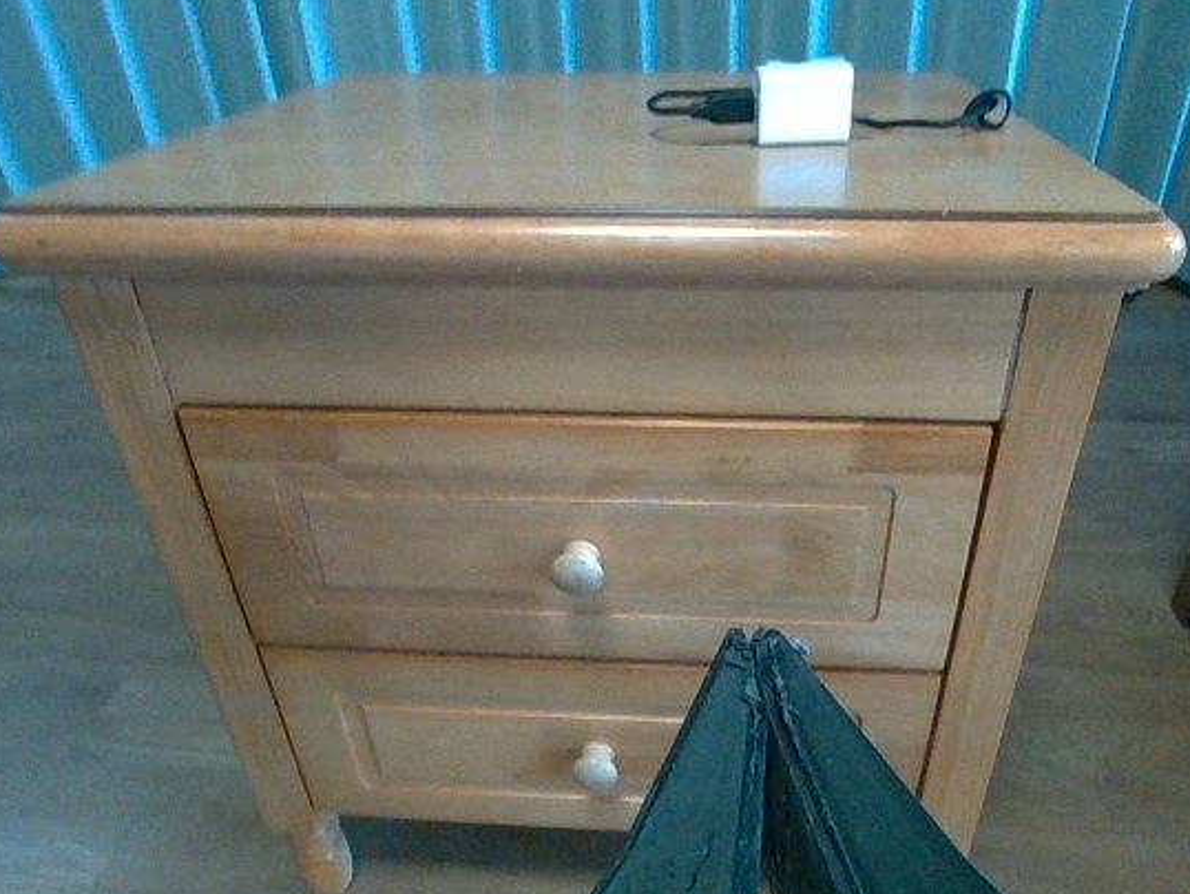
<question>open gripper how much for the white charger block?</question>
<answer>Best guess: 4.7 cm.</answer>
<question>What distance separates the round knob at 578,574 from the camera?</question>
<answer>The depth is 41.2 cm.</answer>
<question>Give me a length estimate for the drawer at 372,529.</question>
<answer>Looks like 36.8 cm.</answer>
